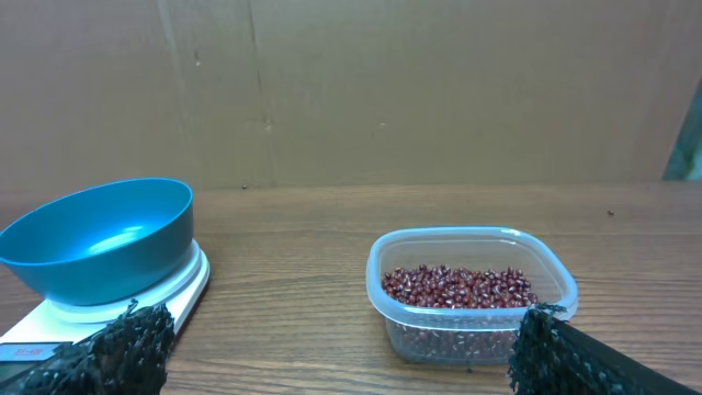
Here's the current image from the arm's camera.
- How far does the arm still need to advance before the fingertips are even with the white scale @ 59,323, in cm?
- about 17.6 centimeters
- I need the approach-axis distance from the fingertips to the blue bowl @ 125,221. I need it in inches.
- about 11.9 inches
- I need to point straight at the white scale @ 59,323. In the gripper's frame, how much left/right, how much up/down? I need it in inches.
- left by 10.6 inches, then down by 6.8 inches
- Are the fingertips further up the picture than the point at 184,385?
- yes
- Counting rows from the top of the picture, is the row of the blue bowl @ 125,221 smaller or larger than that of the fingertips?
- smaller
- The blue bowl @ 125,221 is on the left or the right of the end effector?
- left
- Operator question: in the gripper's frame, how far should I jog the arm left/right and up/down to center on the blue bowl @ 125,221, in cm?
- left by 27.0 centimeters, then down by 13.4 centimeters
